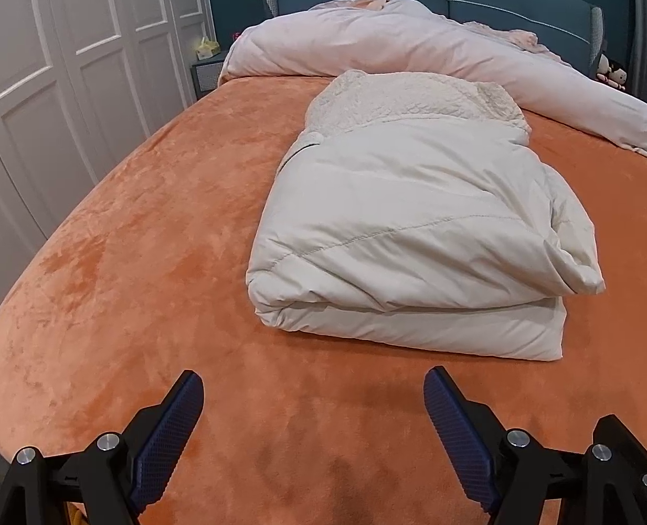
farther from viewpoint the point at 135,227 vs the point at 311,471: the point at 135,227
the point at 135,227 → the point at 446,315 length: 38.8 cm
the point at 516,180 distance from viewpoint: 22.8 cm
farther from viewpoint the point at 538,279 vs the point at 151,321: the point at 151,321
depth of the point at 445,433: 8.4 cm
depth reading for the point at 446,315: 21.3 cm
dist the point at 151,321 to the point at 311,471: 20.0 cm
